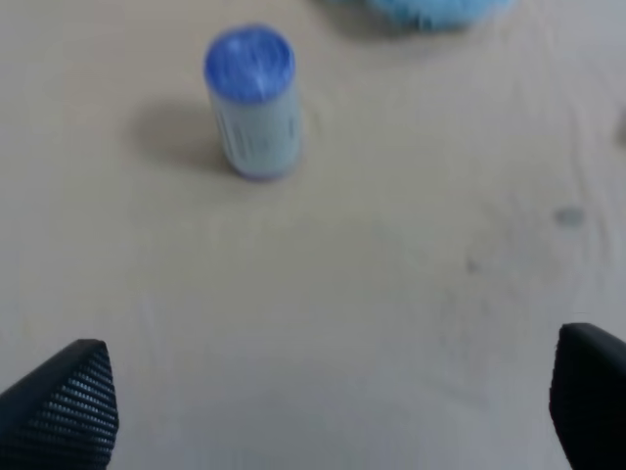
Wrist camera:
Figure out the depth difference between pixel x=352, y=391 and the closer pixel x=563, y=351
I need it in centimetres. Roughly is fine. 30 cm
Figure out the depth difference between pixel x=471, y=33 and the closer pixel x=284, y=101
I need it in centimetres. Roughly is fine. 15 cm
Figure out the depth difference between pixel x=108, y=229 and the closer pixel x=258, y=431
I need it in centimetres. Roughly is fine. 6 cm
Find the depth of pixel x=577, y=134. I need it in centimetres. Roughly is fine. 51 cm
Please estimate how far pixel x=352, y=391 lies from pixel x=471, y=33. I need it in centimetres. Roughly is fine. 35 cm
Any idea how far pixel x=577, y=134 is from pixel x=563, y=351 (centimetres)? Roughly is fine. 45 cm
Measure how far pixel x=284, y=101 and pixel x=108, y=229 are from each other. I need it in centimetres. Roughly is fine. 17 cm
